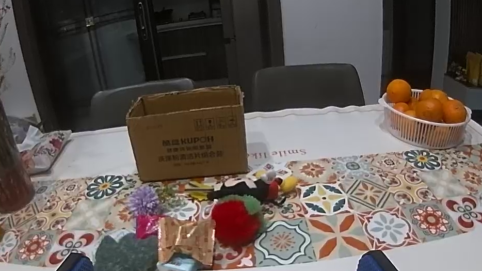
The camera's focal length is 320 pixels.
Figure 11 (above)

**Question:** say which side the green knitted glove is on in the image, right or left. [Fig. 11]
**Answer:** Left

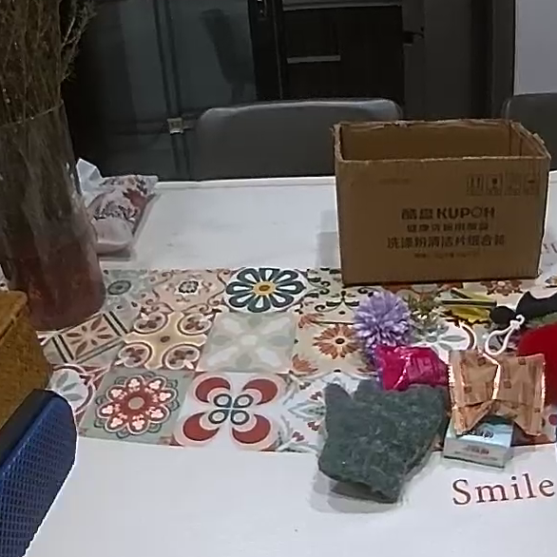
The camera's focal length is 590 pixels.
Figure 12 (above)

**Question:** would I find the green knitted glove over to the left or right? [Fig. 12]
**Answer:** Right

